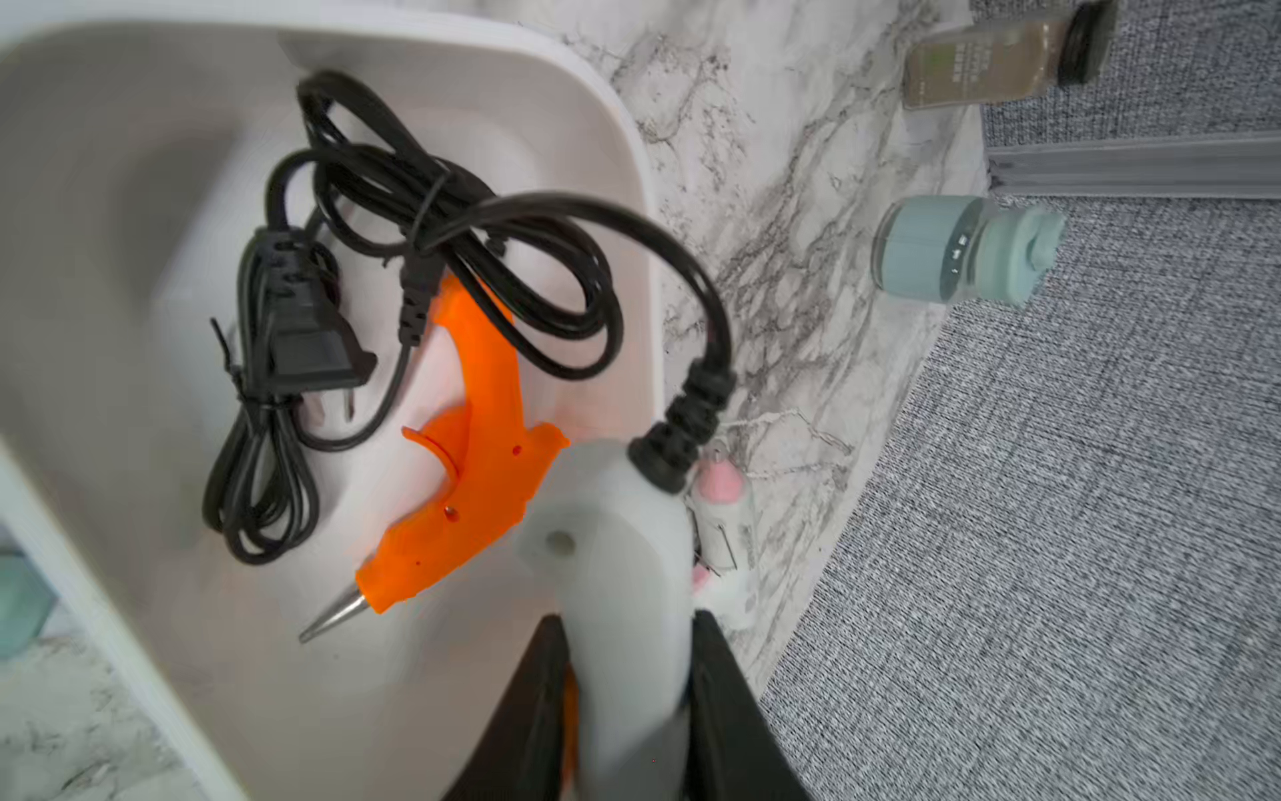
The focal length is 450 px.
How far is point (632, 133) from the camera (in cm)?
13.3
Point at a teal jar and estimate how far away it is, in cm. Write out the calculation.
Location: (954, 248)
Opposite edges: (965, 299), (971, 196)
Size in pixels = √((971 − 965)² + (299 − 196)²) = 103 px
Actual size ≈ 7.8 cm
Depth = focal length × actual size ÷ size in pixels = 450 × 7.8 ÷ 103 = 34.1 cm
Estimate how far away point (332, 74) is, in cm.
11.0
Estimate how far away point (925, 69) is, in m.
0.327
